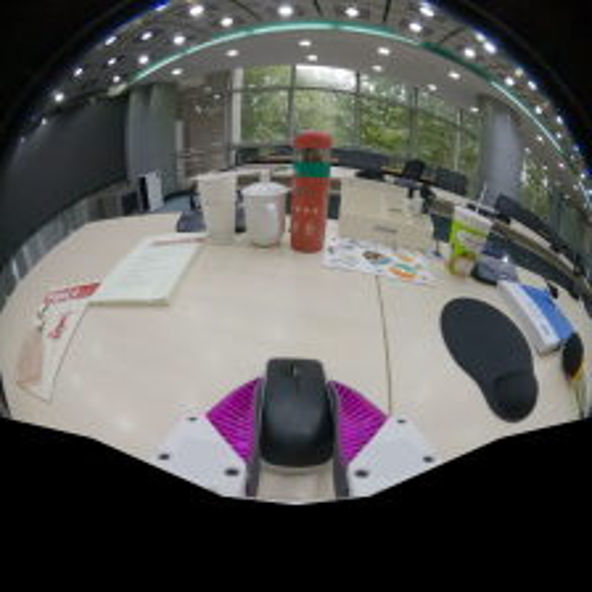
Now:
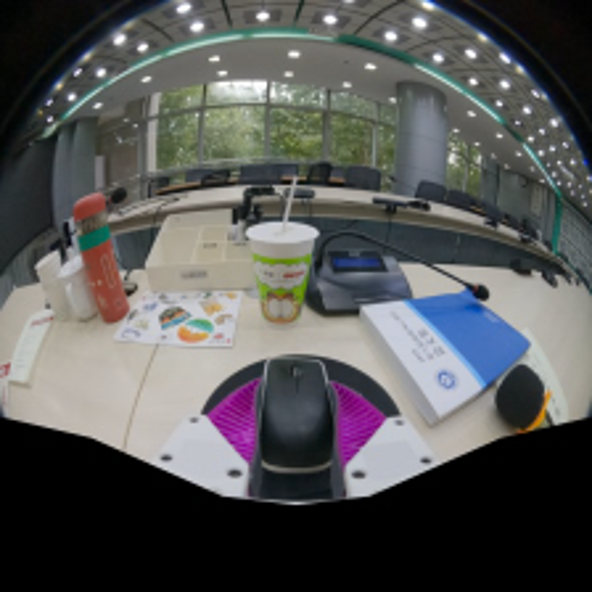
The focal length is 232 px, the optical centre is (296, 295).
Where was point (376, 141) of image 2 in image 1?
[459, 146]
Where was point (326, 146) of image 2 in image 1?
[413, 143]
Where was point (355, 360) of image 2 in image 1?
[502, 310]
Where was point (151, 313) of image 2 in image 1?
[352, 251]
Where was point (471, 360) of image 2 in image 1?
[552, 326]
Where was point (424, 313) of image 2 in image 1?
[528, 294]
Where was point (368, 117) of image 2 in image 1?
[449, 121]
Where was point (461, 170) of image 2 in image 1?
[530, 190]
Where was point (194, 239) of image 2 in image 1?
[379, 201]
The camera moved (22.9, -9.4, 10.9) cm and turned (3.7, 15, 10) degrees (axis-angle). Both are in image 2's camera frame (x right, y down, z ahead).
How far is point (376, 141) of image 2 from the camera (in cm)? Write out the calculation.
Same point in image 1: (459, 146)
Lens distortion: too large to triangulate
Depth by eye ~ 440.2 cm
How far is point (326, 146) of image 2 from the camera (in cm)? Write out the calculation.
Same point in image 1: (413, 143)
Lens distortion: too large to triangulate
Depth by eye ~ 438.5 cm
